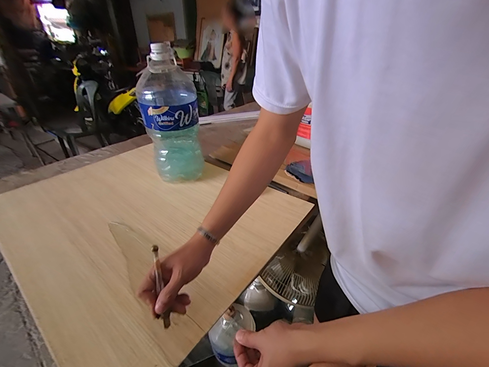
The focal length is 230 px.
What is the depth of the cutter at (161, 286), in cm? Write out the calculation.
Edges: (153, 244), (168, 328)
True size across the line of sight ≈ 13.3 cm
Size in the image = √((168 - 153)² + (328 - 244)²) = 85 px
Depth = focal length · true size / size in the image = 230 · 13.3 / 85 = 36.0 cm
